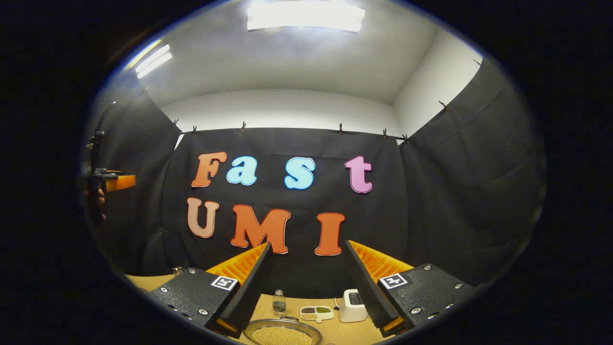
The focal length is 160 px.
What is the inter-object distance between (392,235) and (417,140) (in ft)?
2.470

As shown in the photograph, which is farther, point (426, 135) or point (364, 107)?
point (364, 107)

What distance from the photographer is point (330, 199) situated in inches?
32.48

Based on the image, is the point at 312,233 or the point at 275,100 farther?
the point at 275,100

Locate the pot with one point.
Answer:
(282, 331)

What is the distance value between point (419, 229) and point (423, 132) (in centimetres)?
73.1

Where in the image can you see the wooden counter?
[330, 336]

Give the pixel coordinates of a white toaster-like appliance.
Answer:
(352, 305)

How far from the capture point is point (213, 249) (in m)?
0.699

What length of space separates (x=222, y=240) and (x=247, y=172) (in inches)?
19.41

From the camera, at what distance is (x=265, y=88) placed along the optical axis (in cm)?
198.9

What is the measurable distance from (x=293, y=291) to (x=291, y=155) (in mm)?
930

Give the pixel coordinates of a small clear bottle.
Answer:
(278, 303)

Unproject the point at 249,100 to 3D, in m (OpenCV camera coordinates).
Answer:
(-0.833, -1.242, 1.849)

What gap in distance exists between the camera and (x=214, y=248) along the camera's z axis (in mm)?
701

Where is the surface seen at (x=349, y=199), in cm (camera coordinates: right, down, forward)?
(23.9, 14.6, 83.4)

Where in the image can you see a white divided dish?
[317, 312]

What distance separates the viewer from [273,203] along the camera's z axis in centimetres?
79.8

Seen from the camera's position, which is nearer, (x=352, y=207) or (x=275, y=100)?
(x=352, y=207)

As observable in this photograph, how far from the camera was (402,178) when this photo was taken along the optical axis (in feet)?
2.870

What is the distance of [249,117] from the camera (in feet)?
5.783

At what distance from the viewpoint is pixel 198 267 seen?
65.0cm
